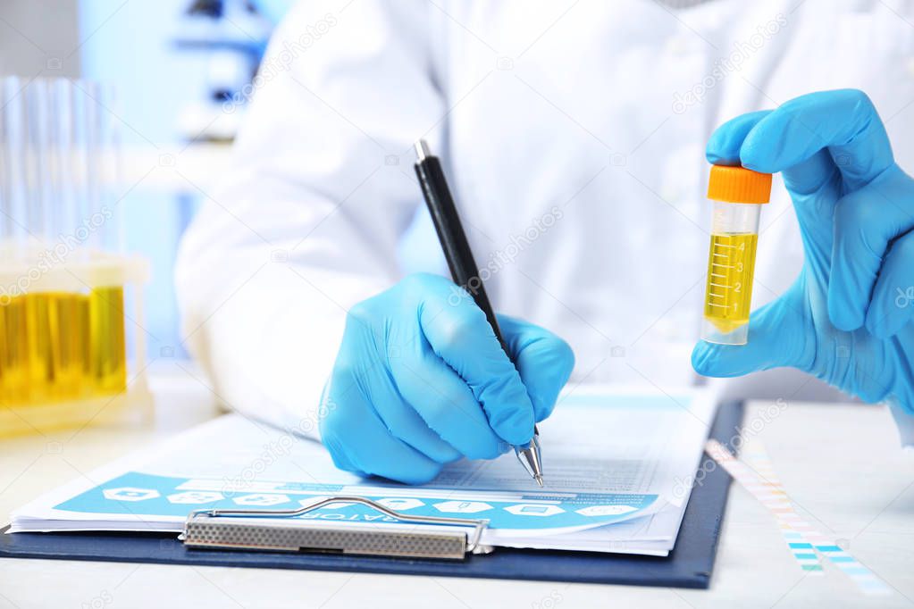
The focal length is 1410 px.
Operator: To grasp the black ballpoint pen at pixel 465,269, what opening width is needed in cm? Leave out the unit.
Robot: 1.0
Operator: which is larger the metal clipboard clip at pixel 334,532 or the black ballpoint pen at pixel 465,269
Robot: black ballpoint pen
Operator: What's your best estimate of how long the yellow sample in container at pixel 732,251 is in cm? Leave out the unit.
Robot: 5.9
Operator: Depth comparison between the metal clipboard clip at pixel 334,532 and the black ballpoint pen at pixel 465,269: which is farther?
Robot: black ballpoint pen
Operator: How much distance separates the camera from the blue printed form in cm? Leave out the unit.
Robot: 50.6
